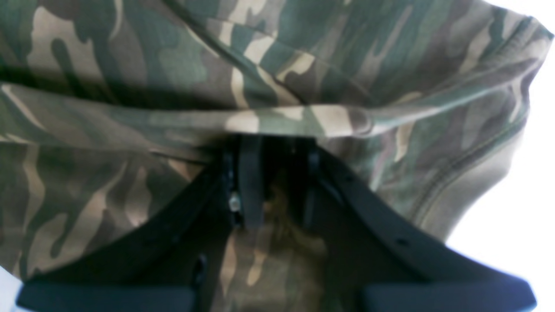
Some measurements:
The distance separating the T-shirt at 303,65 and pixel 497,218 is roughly 6 inches.
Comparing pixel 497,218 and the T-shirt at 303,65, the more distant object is pixel 497,218.
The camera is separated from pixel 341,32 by 4 inches.
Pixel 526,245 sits 6 inches from the camera.
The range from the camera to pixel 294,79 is 4 inches.
